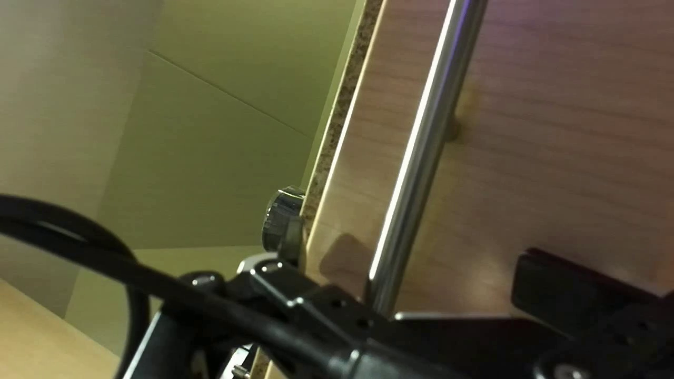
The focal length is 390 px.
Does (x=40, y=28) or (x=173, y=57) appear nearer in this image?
(x=40, y=28)

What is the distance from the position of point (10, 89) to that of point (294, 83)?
2652 mm

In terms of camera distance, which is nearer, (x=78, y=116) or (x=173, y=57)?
(x=78, y=116)

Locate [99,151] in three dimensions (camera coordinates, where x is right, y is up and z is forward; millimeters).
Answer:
(-1049, 172, 1691)

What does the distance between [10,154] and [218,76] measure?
1819 mm

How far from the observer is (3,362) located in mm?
934

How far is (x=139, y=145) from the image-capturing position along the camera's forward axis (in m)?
2.688

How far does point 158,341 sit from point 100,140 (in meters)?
1.903

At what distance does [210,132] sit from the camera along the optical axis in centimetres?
316.7

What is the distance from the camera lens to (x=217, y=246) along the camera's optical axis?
12.151 feet

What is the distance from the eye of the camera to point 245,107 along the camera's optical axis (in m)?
3.386

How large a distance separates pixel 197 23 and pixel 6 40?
63.48 inches

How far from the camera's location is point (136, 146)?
8.757 feet

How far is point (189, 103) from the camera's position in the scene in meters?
2.916

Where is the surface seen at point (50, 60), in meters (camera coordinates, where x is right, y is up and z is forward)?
(-1.085, 0.490, 1.453)

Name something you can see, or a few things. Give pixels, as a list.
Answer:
- shiny metal bar handle [426,137]

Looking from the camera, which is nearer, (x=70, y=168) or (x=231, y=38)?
(x=70, y=168)

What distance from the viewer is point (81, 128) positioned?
5.269ft
